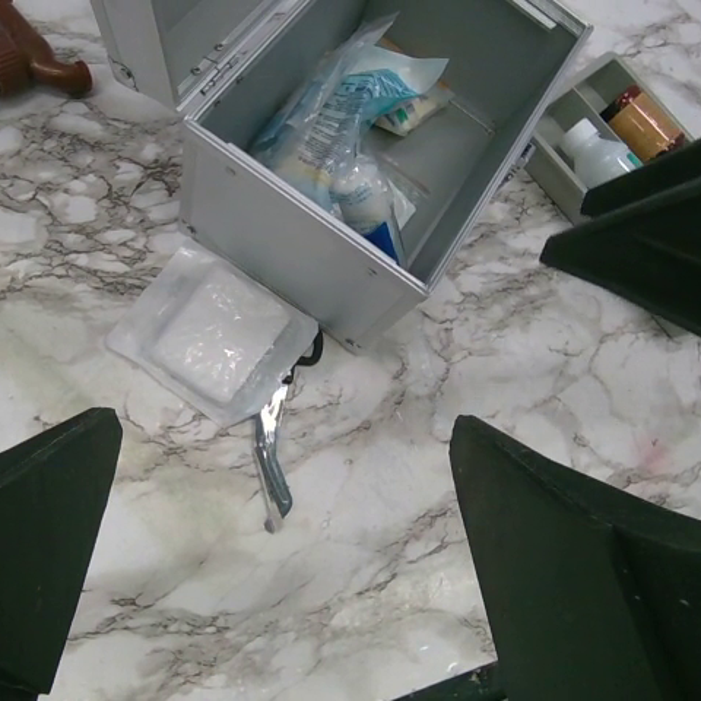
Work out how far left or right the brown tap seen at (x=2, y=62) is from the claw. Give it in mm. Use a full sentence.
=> Measured left/right from the fingertips, the brown tap seen at (x=2, y=62) sits 193 mm to the left.
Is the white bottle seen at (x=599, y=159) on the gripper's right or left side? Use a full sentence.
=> With respect to the fingers, the white bottle seen at (x=599, y=159) is located on the right.
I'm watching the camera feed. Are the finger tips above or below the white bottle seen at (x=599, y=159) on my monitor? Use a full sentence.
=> In the image, the finger tips are below the white bottle seen at (x=599, y=159).
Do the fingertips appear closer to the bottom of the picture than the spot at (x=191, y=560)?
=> No.
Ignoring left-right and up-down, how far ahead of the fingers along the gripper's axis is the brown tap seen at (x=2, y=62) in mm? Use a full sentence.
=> Only counting the approach direction, the brown tap seen at (x=2, y=62) is forward of the fingertip plane by 309 mm.
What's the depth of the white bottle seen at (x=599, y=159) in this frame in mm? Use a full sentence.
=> Seen from the camera, the white bottle seen at (x=599, y=159) lies at a depth of 466 mm.
